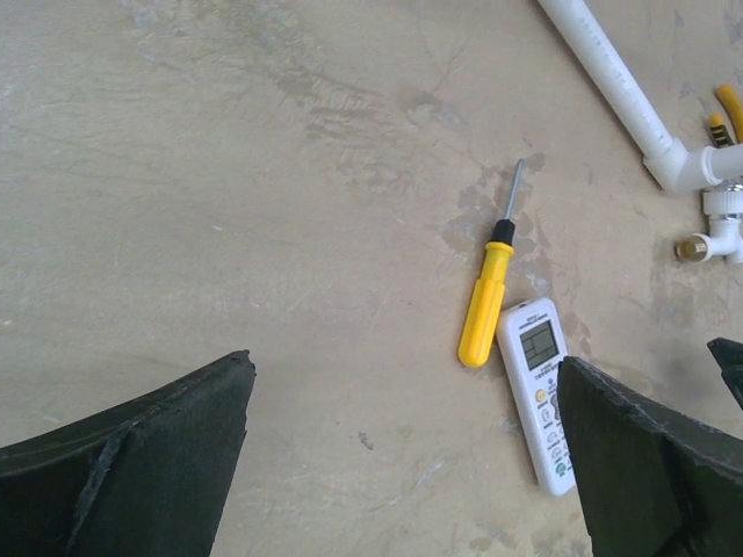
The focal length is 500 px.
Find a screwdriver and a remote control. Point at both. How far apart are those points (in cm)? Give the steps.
Screwdriver: pixel (488, 290), depth ≈ 31.8 cm
Remote control: pixel (528, 327), depth ≈ 32.7 cm
Offset in the image plane ≈ 3.7 cm
Depth offset = 32.7 − 31.8 = 0.9 cm
Total distance = √(offset in the image plane² + depth offset²) = √(3.7² + 0.9²) = 3.8 cm
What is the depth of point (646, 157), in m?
0.435
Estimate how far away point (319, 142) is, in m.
0.277
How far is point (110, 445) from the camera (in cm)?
8.0
